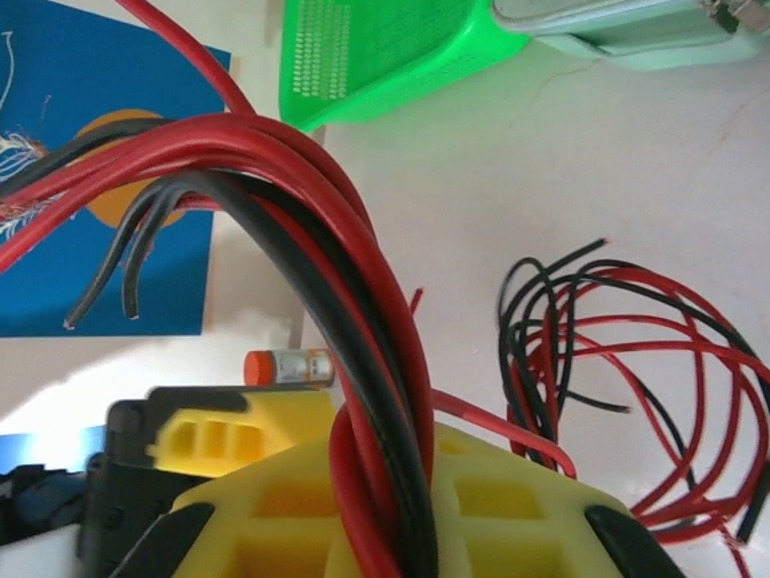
<question>Need to know: does aligning with the pale green pouch at (639, 3) require a leftward move of the jaws?
[A] No [B] Yes</question>
<answer>A</answer>
<question>How far is the pale green pouch at (639, 3) beyond where the jaws currently end, along the gripper axis?
[A] 46.9 inches [B] 4.5 inches [C] 21.4 inches [D] 9.8 inches</question>
<answer>D</answer>
<question>Report the pale green pouch at (639, 3)'s offset above or below the gripper's aim line in the end effector's frame.
[A] down 2.7 inches [B] up 2.7 inches</question>
<answer>B</answer>
